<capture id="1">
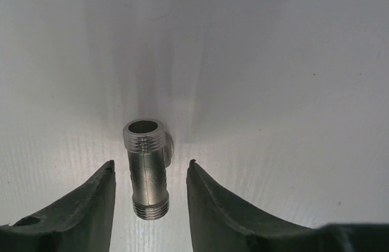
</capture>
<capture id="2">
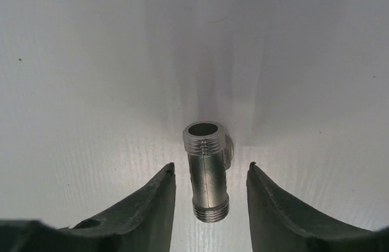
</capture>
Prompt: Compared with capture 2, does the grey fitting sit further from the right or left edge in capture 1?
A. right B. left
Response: A. right

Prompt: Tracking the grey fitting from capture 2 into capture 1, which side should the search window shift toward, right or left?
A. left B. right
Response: A. left

